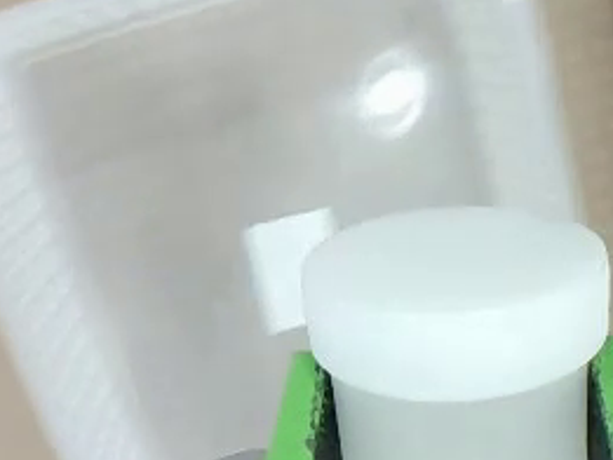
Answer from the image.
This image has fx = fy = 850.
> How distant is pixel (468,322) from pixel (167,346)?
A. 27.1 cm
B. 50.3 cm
A
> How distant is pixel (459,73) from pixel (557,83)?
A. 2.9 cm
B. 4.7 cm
B
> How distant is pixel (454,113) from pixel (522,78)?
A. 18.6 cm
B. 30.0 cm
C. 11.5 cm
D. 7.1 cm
D
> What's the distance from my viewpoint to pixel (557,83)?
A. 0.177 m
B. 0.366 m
B
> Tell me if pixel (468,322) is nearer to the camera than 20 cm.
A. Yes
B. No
A
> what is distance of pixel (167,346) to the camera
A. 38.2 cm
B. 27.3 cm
A
